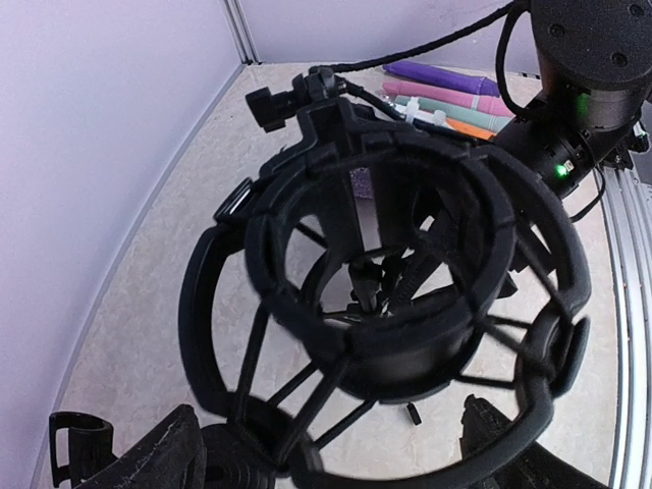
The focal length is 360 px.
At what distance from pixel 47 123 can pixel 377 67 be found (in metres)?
0.60

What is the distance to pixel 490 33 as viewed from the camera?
2.003 ft

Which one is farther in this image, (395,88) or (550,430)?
(395,88)

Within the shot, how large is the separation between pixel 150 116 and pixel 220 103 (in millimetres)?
172

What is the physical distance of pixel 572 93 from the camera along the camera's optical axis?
120mm

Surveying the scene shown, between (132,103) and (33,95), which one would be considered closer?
(33,95)

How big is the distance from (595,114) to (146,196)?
637 millimetres

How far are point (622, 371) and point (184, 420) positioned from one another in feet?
1.46

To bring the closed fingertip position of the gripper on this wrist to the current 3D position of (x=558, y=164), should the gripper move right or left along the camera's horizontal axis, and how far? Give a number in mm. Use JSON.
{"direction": "right", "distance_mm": 125}

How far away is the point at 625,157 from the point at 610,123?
1.550ft

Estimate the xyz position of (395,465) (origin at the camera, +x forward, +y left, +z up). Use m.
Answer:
(0.308, -0.068, -0.218)

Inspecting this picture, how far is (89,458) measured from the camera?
0.14 m

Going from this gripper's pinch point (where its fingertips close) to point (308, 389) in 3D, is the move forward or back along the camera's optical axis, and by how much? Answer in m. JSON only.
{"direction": "forward", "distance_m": 0.271}

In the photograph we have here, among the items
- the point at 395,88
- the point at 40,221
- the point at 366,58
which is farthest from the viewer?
the point at 366,58

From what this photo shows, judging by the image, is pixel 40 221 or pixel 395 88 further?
pixel 395 88

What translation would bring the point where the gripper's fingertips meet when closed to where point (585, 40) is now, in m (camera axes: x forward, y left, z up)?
(0.004, -0.099, 0.130)

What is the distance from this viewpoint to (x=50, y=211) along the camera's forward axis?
1.310ft

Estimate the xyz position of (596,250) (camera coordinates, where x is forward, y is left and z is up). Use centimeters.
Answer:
(38.2, -35.5, -0.6)

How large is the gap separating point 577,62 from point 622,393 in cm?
38.4

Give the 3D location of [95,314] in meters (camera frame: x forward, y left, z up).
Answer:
(0.467, 0.355, -0.106)

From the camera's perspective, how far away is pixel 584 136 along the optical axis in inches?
5.92

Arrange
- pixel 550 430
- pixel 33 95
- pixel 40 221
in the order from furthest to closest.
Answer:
pixel 40 221 → pixel 33 95 → pixel 550 430

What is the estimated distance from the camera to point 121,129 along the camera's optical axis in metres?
0.50

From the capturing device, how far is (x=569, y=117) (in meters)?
0.14

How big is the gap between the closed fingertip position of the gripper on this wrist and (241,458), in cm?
29.1

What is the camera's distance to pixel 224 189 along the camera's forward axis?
1.791 ft

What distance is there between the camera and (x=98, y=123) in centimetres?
45.5
